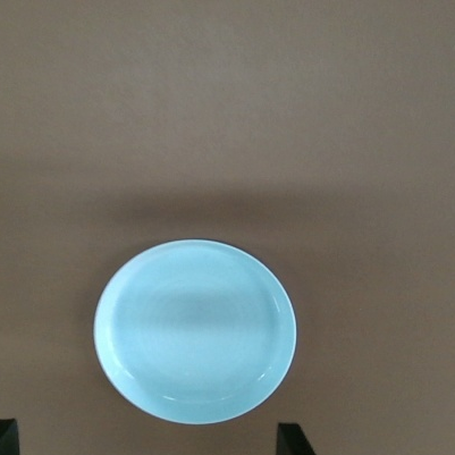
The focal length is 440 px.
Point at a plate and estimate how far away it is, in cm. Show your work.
Position in the image: (196, 322)
Edges: (94, 331), (296, 331)
Size in the image = 296 − 94 = 202 px
True size ≈ 18.8 cm
Distance from the camera = focal length × true size ÷ size in the image = 440 × 18.8 ÷ 202 = 41.0 cm
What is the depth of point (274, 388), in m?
0.418
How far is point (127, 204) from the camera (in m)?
0.392
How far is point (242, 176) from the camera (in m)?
0.378
